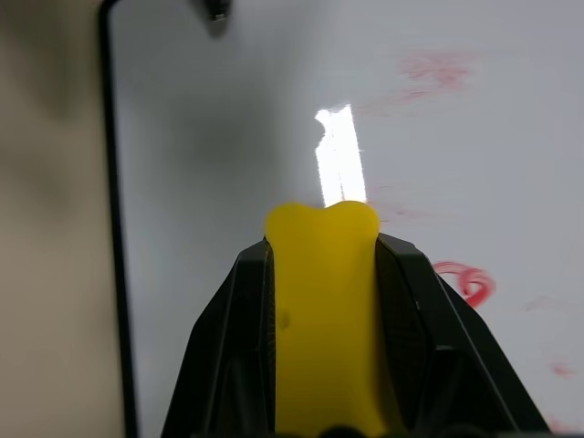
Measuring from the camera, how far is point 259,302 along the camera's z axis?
70 mm

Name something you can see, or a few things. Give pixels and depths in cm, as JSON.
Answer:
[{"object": "eraser", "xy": [324, 302], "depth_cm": 8.7}]

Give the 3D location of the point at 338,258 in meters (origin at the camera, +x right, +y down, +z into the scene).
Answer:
(0.013, 0.010, 0.091)

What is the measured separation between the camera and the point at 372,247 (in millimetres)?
94

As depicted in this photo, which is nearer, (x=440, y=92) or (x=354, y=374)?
(x=354, y=374)

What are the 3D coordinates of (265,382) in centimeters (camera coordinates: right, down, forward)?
(-0.4, 2.9, 6.4)

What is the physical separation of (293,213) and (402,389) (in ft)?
0.153

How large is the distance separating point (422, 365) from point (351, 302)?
0.026 meters

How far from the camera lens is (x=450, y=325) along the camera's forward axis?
0.212 ft

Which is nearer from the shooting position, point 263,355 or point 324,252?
point 263,355

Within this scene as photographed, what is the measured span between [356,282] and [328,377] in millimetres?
23

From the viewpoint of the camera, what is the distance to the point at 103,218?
0.162 meters

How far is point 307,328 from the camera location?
0.084m

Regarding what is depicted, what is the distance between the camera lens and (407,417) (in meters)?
0.072

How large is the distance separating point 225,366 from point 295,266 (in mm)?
34

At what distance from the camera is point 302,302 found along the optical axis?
3.42 inches

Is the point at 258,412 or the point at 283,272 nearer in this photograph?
the point at 258,412

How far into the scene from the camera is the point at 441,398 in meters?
0.064
